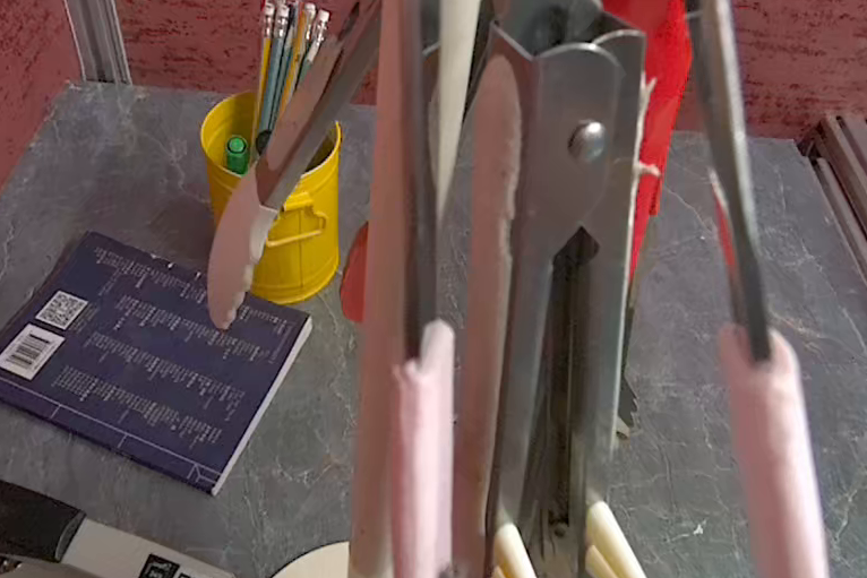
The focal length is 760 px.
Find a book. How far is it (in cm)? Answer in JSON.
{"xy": [109, 357], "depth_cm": 50.6}
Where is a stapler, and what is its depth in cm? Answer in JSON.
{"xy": [41, 555], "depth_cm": 37.4}
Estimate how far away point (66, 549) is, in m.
0.378
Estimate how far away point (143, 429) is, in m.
0.472
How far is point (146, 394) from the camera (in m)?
0.490
